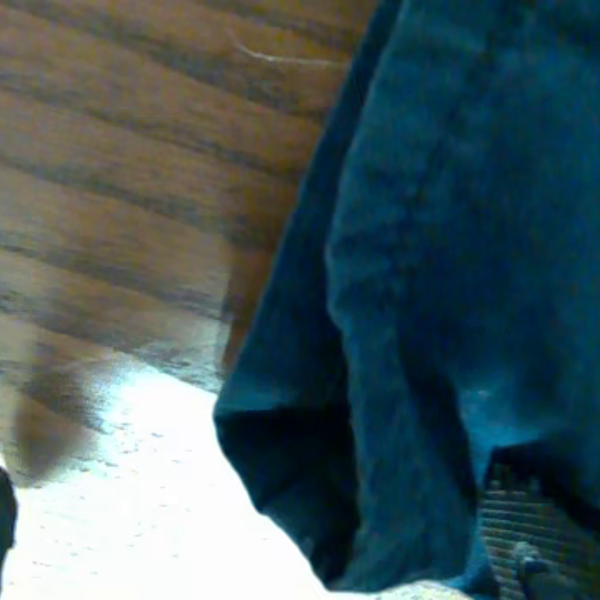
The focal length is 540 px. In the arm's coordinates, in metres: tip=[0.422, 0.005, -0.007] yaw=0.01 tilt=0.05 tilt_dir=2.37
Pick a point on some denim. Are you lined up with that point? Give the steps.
Denim: pixel (517, 310)
Going straight down, the gripper lands at: (245, 480)
Gap right in the image ≈ 0.038 m
Gap up in the image ≈ 0.038 m
Image right, in the arm's axes = (cos(yaw), sin(yaw)) = (cos(0.01), sin(0.01)) = (1.000, 0.010)
Image up, in the arm's axes = (-sin(yaw), cos(yaw)) = (-0.010, 1.000)
Move = gap right × image right + gap up × image up = 0.038 × (1.000, 0.010) + 0.038 × (-0.010, 1.000) = (0.038, 0.038) m
Target = tip + move = (0.422, 0.005) + (0.038, 0.038) = (0.460, 0.043) m
Length of the move = √(0.038² + 0.038²) = 0.054 m
Lined up (within 0.02 m)? 0.054 ≥ 0.02, so no
